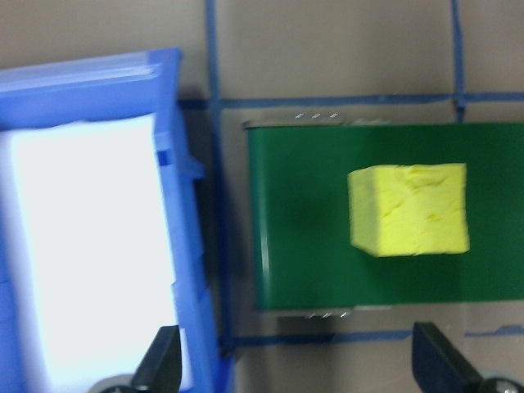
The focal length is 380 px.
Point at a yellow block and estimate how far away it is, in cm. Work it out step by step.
Location: (406, 209)
Edges: (350, 211), (464, 207)
Apparent size = √((464 - 350)² + (211 - 207)²) = 114 px
Real size ≈ 8.3 cm
Distance = focal length · real size / apparent size = 380 · 8.3 / 114 = 27.7 cm
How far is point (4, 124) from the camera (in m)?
0.33
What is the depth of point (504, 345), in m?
0.37
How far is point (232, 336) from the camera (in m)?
0.37
